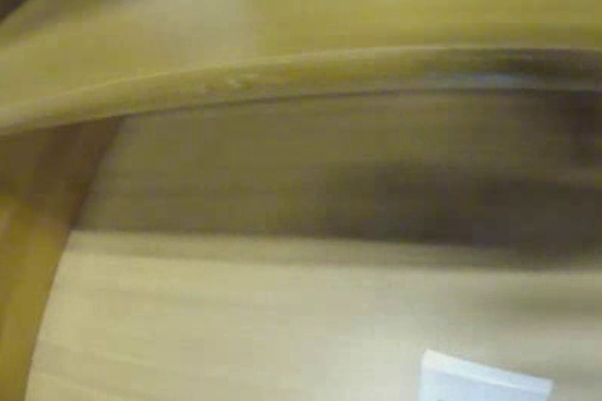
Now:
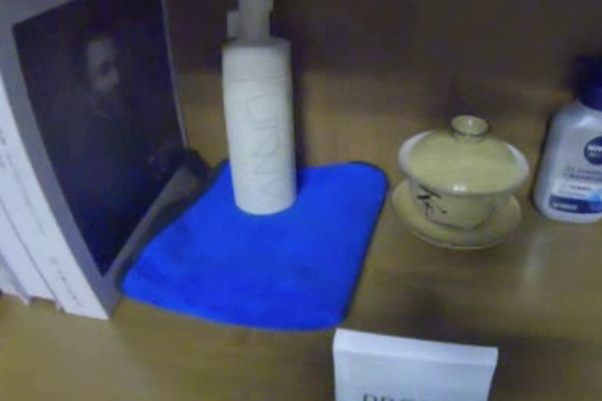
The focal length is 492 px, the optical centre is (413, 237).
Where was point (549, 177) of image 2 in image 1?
out of view
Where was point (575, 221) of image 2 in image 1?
out of view
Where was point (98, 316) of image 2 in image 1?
out of view
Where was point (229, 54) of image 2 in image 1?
out of view
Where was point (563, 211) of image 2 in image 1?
out of view
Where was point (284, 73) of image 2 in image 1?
out of view
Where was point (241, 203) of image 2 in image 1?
out of view
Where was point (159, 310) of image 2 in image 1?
out of view
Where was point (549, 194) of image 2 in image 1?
out of view
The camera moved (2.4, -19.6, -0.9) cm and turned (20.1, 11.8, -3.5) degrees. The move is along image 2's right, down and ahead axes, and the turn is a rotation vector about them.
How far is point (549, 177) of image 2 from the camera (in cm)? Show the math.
In image 1: out of view, so can't triangulate
Depth by eye ≈ 32.8 cm
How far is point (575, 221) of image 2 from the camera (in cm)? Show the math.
In image 1: out of view, so can't triangulate
Depth by eye ≈ 34.6 cm
